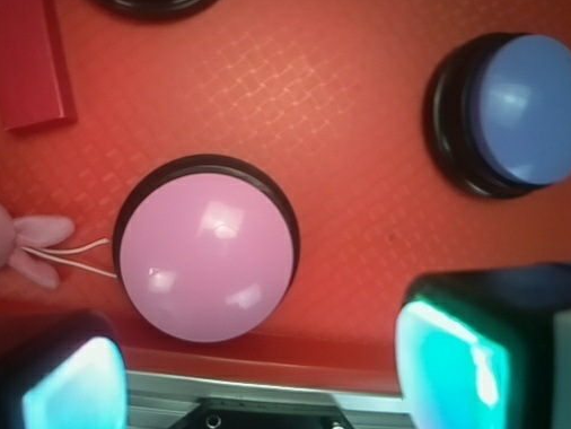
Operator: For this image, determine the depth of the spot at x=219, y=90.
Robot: I'd estimate 17.4 centimeters.
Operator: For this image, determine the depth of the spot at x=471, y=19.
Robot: I'd estimate 19.4 centimeters.
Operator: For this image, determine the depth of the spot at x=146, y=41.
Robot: I'd estimate 16.6 centimeters.
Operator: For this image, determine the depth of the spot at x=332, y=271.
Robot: I'd estimate 19.4 centimeters.
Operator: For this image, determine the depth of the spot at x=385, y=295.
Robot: I'd estimate 20.0 centimeters.
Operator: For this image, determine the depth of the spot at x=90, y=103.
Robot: I'd estimate 16.5 centimeters.
